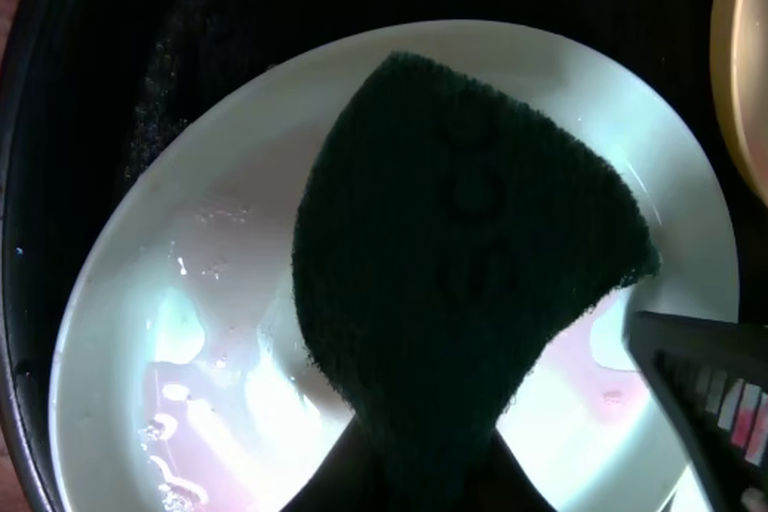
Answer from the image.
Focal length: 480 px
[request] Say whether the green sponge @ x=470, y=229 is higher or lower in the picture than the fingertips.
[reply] In the picture, the green sponge @ x=470, y=229 appears higher than the fingertips.
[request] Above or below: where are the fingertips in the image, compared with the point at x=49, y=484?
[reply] The fingertips appear above the point at x=49, y=484 in the image.
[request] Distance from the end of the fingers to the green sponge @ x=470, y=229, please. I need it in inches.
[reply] Looks like 1.8 inches.
